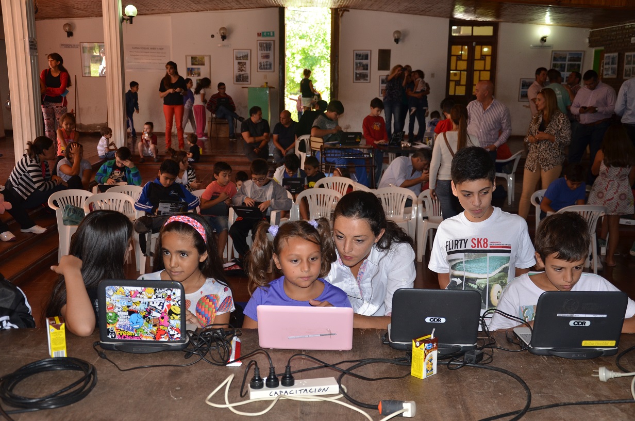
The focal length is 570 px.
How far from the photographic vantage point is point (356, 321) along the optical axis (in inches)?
86.7

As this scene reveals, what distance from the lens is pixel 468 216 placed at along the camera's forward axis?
2.57m

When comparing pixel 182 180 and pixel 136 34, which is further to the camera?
pixel 136 34

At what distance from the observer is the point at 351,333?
1874 millimetres

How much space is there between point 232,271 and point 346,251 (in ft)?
10.4

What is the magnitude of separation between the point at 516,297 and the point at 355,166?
5922mm

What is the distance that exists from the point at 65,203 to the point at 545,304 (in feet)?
17.7

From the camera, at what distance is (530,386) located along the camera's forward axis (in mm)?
1720

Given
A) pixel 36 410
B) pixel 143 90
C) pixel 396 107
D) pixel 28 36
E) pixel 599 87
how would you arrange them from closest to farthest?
pixel 36 410 < pixel 28 36 < pixel 599 87 < pixel 396 107 < pixel 143 90

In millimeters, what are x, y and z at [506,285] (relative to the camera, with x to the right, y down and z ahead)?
(834, 331, 2525)

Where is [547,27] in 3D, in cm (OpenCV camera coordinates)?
(534, -426, 1330)

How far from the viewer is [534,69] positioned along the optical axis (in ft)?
44.7

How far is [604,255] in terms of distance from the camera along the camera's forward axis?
19.6 feet

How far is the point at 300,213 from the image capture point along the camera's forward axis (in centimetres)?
598

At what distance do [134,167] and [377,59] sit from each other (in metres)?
8.47

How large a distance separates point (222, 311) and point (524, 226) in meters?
1.38

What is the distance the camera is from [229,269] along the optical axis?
208 inches

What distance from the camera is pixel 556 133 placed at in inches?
237

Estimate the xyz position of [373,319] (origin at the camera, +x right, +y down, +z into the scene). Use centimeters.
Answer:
(22, 42, 221)

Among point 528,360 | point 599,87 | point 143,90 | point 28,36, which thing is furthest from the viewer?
point 143,90

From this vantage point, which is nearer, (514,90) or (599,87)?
(599,87)

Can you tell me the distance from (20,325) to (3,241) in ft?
12.7

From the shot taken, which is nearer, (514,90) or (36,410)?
(36,410)
